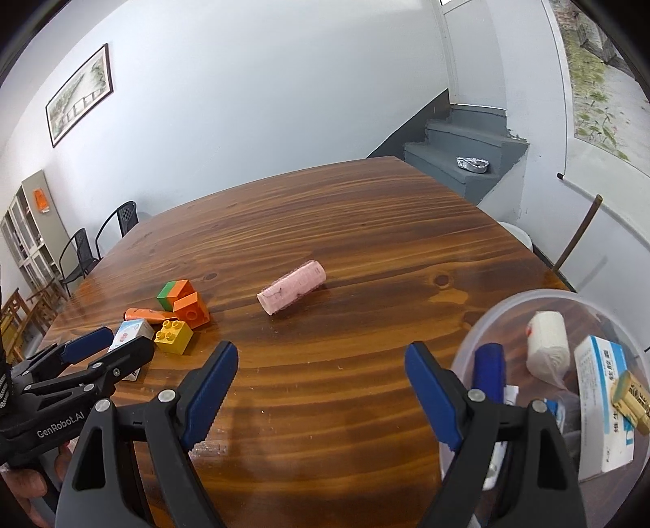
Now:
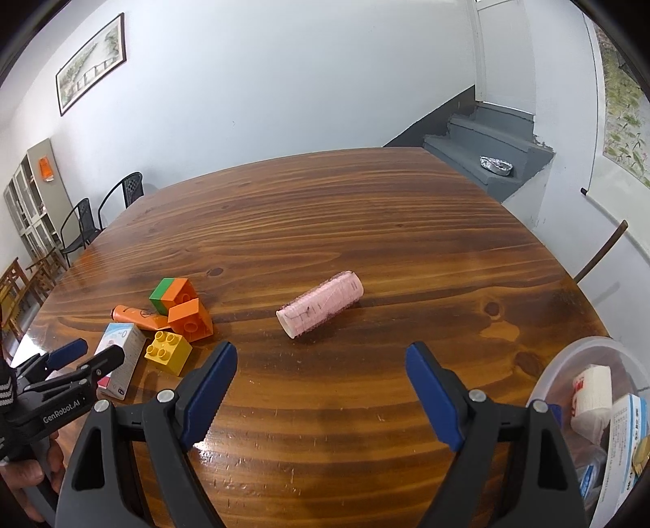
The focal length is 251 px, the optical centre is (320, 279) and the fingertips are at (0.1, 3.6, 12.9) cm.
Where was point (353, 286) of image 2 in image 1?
[316, 272]
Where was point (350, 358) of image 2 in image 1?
[316, 325]
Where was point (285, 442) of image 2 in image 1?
[264, 392]
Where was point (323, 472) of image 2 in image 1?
[294, 412]
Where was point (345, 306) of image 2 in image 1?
[312, 288]
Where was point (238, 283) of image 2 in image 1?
[228, 283]
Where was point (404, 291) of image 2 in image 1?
[363, 274]
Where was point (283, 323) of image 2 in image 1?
[262, 303]
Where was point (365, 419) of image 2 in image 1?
[327, 368]
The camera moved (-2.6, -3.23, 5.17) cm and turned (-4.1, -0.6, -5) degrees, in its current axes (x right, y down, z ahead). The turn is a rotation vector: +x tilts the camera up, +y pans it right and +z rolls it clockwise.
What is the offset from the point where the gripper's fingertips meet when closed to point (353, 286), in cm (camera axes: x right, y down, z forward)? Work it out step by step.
Same point in image 1: (316, 272)
Lens distortion: small
Without the rotation = (316, 272) rotated by (4.1, 0.6, 5) degrees = (320, 254)
Shift in x = 320 - 353 = -33 px
Pixels from centre = 320 - 320 = 0 px
Depth = (focal length · move right - pixels from centre · move ahead) / shift = (251 · (-2.6) - 0 · 5.17) / (-33) = (-652.6 - 0) / (-33) = -652.6 / (-33) = 19.8 cm
Right of the camera = (x - centre x) · depth / focal length = (353 - 320) · 19.8 / 251 = 2.6 cm
Down from the camera = (y - centre y) · depth / focal length = (286 - 279) · 19.8 / 251 = 0.6 cm
From the fingertips = (right, down, depth) - fingertips = (2.6, 0.6, 19.8) - (0.1, 3.6, 12.9) = (2.5, -3.0, 6.9) cm
Between the fingers? no
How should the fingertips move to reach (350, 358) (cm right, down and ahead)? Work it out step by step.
Same point in image 1: (316, 325)
Lens distortion: small
Without the rotation = (316, 325) rotated by (4.1, 0.6, 5) degrees = (315, 306)
Shift in y = 306 - 358 = -52 px
Pixels from centre = 306 - 279 = 27 px
Depth = (focal length · move down - pixels from centre · move ahead) / shift = (251 · (-3.23) - 27 · 5.17) / (-52) = (-810.73 - 139.59) / (-52) = -950.32 / (-52) = 18.3 cm
Right of the camera ≈ 2.3 cm
Down from the camera ≈ 6.0 cm
From the fingertips = (right, down, depth) - fingertips = (2.3, 6.0, 18.3) - (0.1, 3.6, 12.9) = (2.2, 2.4, 5.4) cm
Between the fingers? no
